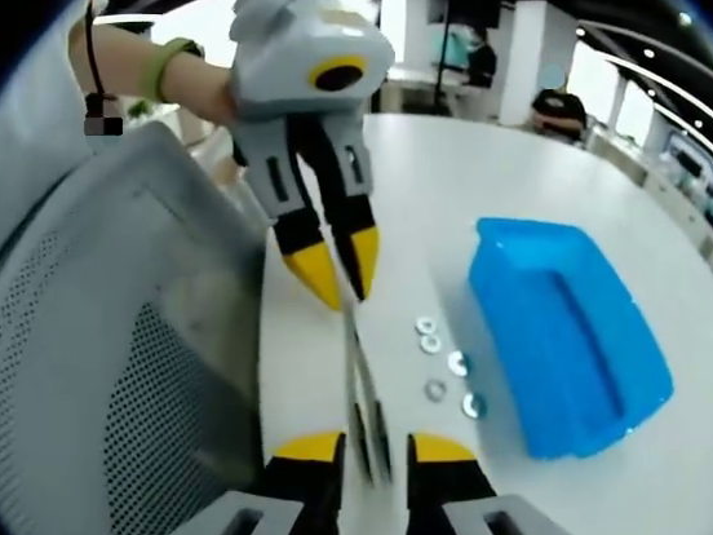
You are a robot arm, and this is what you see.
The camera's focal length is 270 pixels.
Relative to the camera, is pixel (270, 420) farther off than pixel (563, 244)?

No.

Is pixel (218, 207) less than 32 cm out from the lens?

Yes.

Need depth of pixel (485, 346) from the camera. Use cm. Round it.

~17 cm.

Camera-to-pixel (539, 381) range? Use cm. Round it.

~12 cm.

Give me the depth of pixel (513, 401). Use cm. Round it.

~14 cm.

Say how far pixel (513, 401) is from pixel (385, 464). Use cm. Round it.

~9 cm.

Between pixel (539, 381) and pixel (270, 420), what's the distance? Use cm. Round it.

~15 cm.

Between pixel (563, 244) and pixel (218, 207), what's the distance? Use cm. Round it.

~31 cm.

